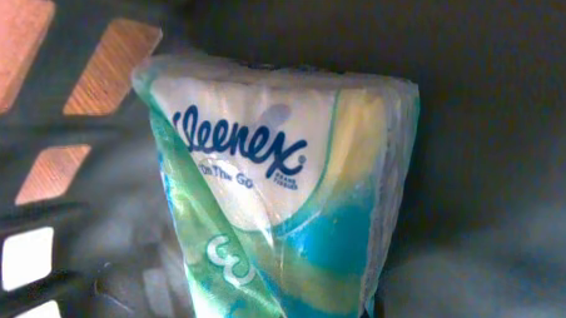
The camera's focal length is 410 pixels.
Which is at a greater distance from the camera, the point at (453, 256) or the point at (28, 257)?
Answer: The point at (28, 257).
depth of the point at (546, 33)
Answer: 0.076 m, roughly.
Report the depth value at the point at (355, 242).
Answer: The point at (355, 242) sits about 0.071 m away.
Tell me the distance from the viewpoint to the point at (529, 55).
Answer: I'd say 0.078 m.
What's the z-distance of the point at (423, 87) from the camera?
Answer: Roughly 0.088 m.
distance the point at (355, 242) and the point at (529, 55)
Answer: I get 0.051 m.
